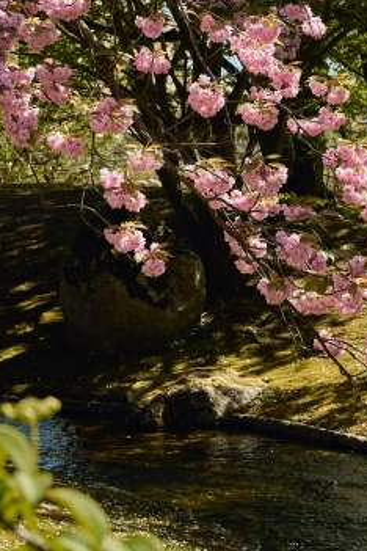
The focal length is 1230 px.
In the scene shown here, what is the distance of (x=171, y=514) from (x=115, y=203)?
446 centimetres

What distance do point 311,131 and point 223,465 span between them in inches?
204

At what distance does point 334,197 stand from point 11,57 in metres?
10.9

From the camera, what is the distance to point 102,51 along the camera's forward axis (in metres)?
8.46

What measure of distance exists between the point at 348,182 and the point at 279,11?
1.94m

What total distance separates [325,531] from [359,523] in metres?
0.39

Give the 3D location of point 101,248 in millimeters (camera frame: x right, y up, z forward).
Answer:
(-1284, 422, 19291)

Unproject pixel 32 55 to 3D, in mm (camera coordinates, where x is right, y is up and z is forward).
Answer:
(-2202, 3186, 17728)

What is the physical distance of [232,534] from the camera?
1136 centimetres

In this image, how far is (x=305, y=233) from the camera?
886 cm

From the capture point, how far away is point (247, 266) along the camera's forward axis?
8.63m

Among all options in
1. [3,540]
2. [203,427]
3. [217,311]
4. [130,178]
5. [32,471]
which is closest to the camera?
[32,471]

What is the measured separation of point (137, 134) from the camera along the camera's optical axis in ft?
29.4

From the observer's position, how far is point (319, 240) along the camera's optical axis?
8.93 m

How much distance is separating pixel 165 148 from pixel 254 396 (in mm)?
8239

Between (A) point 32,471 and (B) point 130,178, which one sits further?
(B) point 130,178

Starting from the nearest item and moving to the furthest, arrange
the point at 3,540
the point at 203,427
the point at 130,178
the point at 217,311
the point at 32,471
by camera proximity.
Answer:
the point at 32,471 → the point at 130,178 → the point at 3,540 → the point at 203,427 → the point at 217,311

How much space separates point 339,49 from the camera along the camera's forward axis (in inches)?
742

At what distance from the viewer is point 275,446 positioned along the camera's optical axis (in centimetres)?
1482

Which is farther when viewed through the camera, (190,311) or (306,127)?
(190,311)

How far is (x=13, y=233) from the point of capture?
23.2 metres

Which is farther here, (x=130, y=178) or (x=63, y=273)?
(x=63, y=273)

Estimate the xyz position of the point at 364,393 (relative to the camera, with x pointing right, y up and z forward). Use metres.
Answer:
(2.30, -1.49, 15.69)
